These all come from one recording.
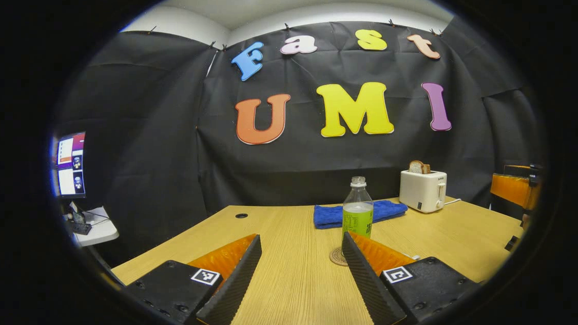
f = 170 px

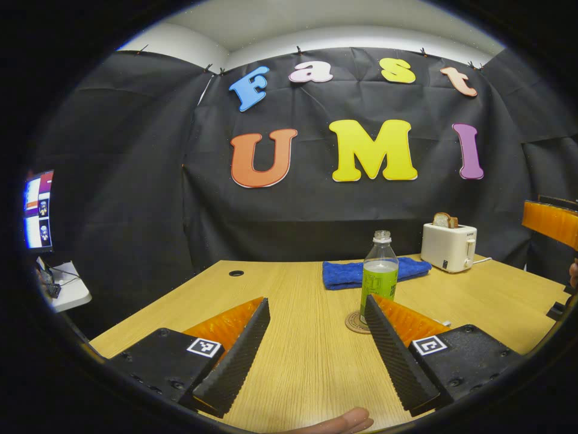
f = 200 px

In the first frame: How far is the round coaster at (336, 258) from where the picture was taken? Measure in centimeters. about 27.0cm
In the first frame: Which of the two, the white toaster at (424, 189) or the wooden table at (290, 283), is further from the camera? the white toaster
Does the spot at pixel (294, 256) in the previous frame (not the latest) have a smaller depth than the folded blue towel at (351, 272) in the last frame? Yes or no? yes
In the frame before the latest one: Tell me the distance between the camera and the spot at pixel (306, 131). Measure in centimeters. about 70.1cm
